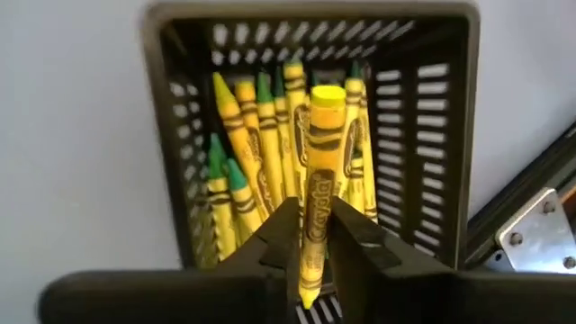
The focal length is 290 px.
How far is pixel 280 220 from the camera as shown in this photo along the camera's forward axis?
8.0 centimetres

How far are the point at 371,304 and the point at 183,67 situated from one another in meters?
0.092

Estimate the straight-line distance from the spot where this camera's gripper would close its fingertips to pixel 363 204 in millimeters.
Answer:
52

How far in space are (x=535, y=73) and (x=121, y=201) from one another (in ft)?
0.831

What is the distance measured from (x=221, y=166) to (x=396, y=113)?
8.6cm

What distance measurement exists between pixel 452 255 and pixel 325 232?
0.233ft

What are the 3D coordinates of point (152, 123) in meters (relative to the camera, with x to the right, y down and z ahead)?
(-0.060, -0.016, 0.131)

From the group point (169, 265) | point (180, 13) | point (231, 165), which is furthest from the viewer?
point (169, 265)

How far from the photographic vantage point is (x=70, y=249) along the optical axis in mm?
132

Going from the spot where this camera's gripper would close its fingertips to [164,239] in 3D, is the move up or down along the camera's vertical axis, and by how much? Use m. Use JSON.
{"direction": "down", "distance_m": 0.021}

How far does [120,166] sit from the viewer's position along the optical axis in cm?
13.1

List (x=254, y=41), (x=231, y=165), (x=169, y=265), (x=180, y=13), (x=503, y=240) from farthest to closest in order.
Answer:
(x=503, y=240), (x=169, y=265), (x=231, y=165), (x=254, y=41), (x=180, y=13)

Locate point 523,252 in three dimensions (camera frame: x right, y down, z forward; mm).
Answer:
(155, 60, 189)

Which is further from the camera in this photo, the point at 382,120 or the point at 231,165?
the point at 382,120

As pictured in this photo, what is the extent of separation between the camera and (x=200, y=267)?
0.325 ft

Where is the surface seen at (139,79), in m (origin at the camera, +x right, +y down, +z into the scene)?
(-0.064, -0.035, 0.126)

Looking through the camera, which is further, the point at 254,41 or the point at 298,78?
the point at 298,78

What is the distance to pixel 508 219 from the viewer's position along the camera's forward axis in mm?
185

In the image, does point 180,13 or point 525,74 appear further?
point 525,74

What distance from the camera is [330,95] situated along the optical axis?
7.1 cm

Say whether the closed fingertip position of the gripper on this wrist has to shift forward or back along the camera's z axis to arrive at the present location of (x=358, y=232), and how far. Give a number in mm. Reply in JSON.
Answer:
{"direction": "back", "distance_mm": 34}

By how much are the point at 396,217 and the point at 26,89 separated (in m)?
0.176

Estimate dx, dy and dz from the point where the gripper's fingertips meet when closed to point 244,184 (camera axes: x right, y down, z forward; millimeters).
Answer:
(-29, -8, 17)

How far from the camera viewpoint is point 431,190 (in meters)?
0.131

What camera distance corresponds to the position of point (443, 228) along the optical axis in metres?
0.129

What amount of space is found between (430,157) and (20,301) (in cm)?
19.5

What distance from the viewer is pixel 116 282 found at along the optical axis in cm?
3.5
